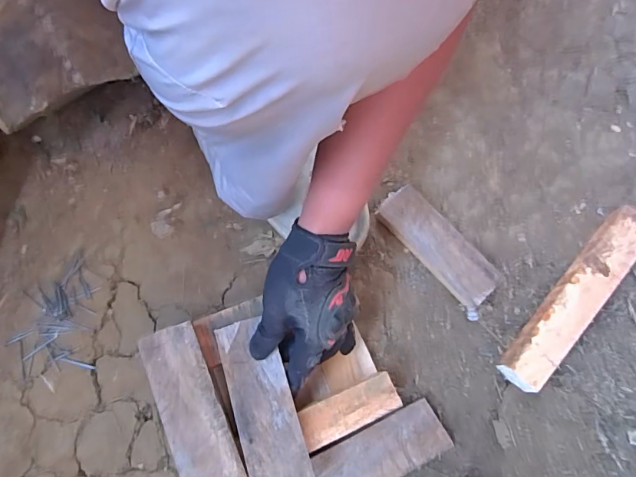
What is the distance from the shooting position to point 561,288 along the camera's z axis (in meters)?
0.564

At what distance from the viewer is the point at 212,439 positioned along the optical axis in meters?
0.406

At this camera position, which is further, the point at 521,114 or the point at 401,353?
the point at 521,114

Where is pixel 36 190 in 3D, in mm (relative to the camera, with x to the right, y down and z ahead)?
(-385, -65, 558)

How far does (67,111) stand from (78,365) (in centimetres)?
36.3

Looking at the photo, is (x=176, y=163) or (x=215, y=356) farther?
(x=176, y=163)

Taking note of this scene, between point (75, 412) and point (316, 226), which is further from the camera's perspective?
point (75, 412)

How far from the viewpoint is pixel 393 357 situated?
1.798ft

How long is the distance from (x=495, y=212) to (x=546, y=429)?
0.903ft

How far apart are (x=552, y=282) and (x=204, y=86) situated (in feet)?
1.832

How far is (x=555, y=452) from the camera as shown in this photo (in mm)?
519

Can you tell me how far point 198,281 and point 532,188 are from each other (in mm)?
468

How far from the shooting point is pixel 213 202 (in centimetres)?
57.9

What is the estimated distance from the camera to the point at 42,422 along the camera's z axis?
0.467 metres

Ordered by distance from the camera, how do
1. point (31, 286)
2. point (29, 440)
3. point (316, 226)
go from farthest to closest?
point (31, 286), point (29, 440), point (316, 226)

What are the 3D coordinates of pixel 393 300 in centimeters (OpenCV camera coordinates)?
(9.5, 8.1, 57.1)

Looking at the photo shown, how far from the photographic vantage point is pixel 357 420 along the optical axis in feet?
1.506

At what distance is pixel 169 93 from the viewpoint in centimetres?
22.4

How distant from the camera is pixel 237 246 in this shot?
1.857 ft

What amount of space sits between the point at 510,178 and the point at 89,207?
1.889ft

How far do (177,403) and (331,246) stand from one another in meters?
0.219

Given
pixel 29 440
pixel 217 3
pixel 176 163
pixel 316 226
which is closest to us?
pixel 217 3

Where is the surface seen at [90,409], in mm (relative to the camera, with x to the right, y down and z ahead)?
(-271, 205, 480)
